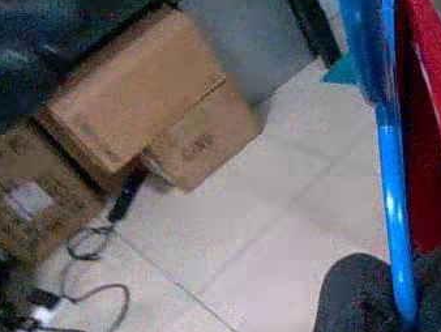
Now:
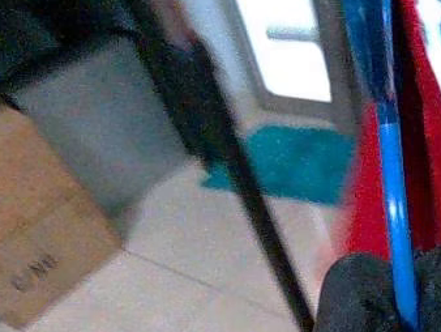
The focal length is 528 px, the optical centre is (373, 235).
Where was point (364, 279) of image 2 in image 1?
on the gripper
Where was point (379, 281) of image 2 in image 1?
on the gripper
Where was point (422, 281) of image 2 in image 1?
on the gripper
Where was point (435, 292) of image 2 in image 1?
on the gripper
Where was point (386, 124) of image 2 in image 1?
on the gripper
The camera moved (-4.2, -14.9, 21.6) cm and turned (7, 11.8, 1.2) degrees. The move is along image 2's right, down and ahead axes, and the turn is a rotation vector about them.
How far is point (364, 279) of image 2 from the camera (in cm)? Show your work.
In image 1: it moves with the camera, so can't triangulate
Depth ≈ 8.3 cm
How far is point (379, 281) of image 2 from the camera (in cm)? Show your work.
In image 1: it moves with the camera, so can't triangulate
Depth ≈ 8.3 cm
